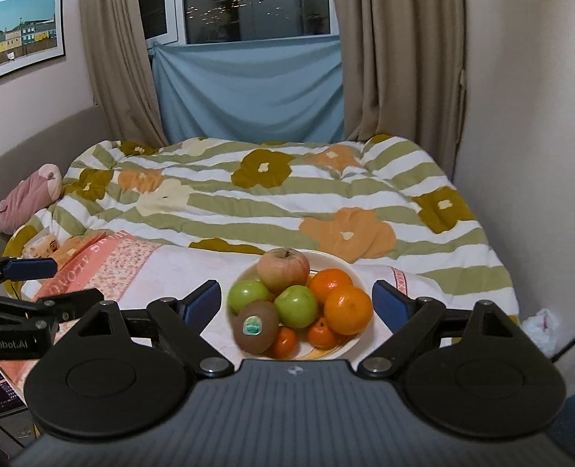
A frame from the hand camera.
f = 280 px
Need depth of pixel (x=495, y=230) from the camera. 90.3 centimeters
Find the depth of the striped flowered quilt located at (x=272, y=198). 94.3 centimeters
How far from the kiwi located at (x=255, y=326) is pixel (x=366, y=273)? 21.9 centimeters
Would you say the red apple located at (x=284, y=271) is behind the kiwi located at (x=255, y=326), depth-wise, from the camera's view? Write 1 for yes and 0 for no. 1
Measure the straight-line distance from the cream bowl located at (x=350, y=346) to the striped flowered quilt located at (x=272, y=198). 70.3 centimeters
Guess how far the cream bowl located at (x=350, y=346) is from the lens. 29.9 centimeters
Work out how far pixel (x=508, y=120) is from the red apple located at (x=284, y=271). 102.7 centimeters
